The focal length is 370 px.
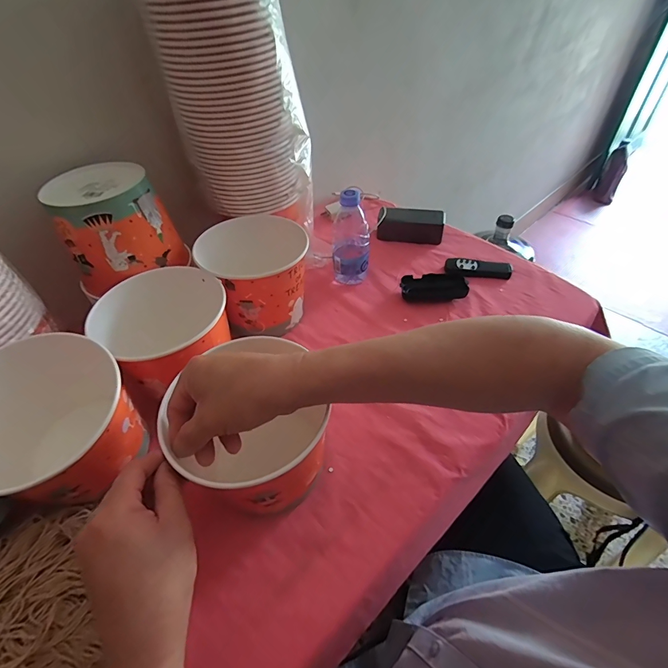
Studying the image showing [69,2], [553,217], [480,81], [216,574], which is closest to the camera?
[216,574]

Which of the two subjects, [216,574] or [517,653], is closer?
[517,653]

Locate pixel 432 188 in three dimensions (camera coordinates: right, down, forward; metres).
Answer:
(0.403, -0.593, 1.525)

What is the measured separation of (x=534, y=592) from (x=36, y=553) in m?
0.464

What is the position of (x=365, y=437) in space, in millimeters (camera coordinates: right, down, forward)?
(40, 131, 474)

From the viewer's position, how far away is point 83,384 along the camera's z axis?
0.492m

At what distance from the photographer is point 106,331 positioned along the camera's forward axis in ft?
1.432

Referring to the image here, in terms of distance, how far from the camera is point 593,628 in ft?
0.883

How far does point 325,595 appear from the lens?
0.365 m

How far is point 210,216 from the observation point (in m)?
0.626

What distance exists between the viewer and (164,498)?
30.0 cm

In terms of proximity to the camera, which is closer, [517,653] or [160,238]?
[517,653]

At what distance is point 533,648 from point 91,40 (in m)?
0.793

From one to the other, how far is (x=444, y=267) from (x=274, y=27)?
0.431 meters

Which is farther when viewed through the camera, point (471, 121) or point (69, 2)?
point (471, 121)

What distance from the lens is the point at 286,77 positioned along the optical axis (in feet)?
1.642

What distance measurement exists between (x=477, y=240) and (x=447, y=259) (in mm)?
107

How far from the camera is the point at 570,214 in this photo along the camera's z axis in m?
2.051

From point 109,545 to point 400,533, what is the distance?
277 mm

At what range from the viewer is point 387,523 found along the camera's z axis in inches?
15.99

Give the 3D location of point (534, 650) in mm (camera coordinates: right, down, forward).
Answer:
(147, 233, 275)

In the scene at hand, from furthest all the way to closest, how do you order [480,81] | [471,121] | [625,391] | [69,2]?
[471,121]
[480,81]
[69,2]
[625,391]

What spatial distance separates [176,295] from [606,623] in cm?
52.6
